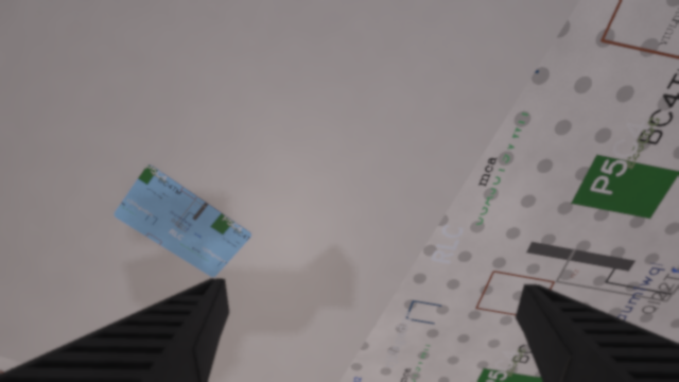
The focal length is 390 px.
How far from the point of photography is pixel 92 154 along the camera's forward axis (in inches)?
10.33

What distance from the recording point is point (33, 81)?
241 mm

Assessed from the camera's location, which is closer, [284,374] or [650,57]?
[650,57]

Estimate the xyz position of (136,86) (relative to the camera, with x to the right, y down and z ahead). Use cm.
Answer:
(-12.5, -6.4, 24.1)

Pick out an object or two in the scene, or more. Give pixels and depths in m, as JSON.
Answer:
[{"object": "card", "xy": [181, 222], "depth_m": 0.284}]

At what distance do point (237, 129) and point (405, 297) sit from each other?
0.597 feet

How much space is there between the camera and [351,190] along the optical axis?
0.270m

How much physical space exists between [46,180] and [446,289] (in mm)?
301

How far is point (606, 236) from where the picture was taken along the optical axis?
28.2 centimetres

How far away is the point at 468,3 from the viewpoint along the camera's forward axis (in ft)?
0.709

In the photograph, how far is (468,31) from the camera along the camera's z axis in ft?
0.729

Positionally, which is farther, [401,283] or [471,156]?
[401,283]

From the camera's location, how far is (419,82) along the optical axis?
0.773 ft

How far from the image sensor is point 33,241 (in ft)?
0.971

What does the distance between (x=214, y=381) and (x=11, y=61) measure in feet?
0.968

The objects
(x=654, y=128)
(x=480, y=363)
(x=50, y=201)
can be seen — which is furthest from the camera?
(x=480, y=363)

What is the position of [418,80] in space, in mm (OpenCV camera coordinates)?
(47, -66, 235)

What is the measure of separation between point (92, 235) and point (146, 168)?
7.7cm
